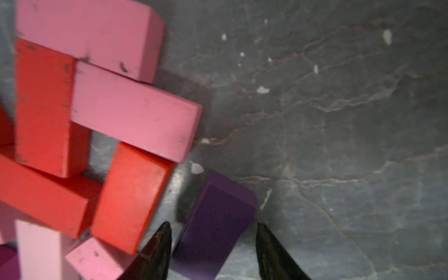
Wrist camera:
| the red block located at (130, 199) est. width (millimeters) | 31 |
